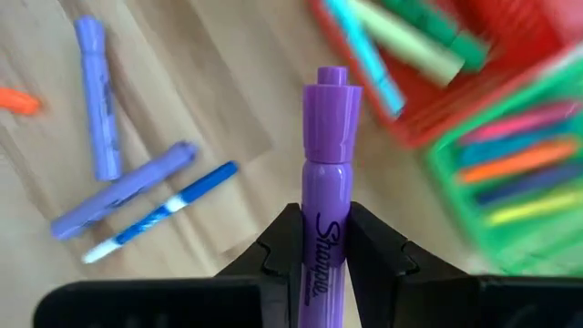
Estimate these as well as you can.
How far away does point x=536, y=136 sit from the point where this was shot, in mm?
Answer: The depth is 208 millimeters.
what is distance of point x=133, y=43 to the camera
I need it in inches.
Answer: 8.9 inches.
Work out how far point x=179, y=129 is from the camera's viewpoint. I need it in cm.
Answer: I'd estimate 22.6 centimeters.
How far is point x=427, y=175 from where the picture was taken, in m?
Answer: Depth: 0.222 meters.
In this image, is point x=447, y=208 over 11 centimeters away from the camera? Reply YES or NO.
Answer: YES
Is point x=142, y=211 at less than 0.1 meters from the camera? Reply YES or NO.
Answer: NO
